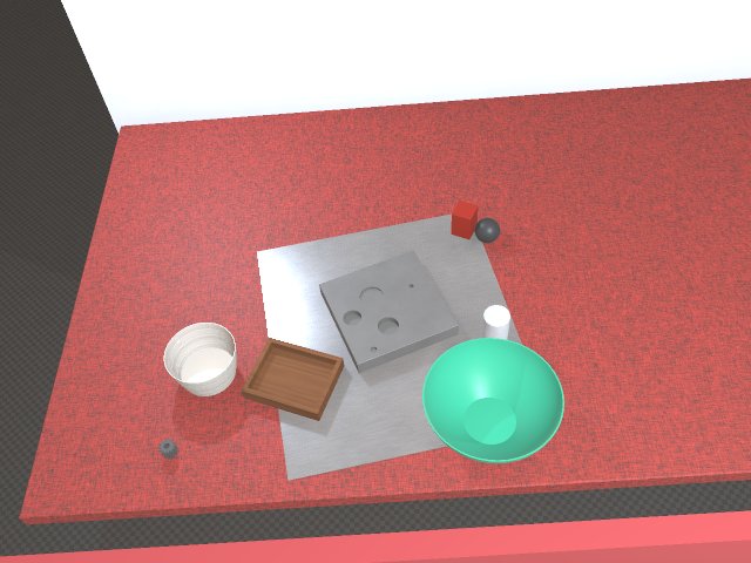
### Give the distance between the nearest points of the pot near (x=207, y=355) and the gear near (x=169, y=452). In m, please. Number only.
0.08

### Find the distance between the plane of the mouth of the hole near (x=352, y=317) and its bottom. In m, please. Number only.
0.01

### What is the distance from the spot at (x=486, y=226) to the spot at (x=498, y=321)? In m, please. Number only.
0.21

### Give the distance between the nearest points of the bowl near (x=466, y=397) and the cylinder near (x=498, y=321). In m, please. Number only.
0.03

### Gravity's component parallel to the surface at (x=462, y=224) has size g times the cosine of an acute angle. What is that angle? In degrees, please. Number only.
1

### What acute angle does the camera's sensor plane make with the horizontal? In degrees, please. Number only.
38

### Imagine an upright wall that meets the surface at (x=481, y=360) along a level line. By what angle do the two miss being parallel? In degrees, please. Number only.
38

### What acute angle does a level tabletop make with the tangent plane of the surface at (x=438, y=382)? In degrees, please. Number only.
56

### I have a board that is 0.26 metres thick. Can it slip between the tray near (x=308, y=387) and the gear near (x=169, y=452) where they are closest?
No

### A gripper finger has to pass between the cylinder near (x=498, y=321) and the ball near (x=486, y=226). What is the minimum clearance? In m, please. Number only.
0.16

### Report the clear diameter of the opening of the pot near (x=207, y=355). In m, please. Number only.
0.10

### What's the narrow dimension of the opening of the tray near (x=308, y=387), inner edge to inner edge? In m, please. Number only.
0.08

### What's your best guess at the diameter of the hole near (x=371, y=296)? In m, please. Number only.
0.04

